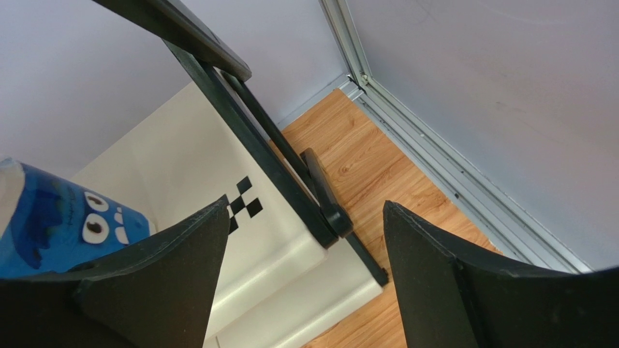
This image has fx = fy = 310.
depth to pixel (241, 189) (centimeters) = 25
pixel (148, 263) range from camera (centimeters) = 8
measured depth of pixel (319, 186) (centimeters) = 24
pixel (60, 129) range from camera (centimeters) = 44
point-to-point distance pixel (503, 245)–pixel (104, 119) (centimeters) = 57
pixel (448, 108) depth value (centimeters) = 41
pixel (60, 129)–pixel (448, 108) distance (centimeters) = 54
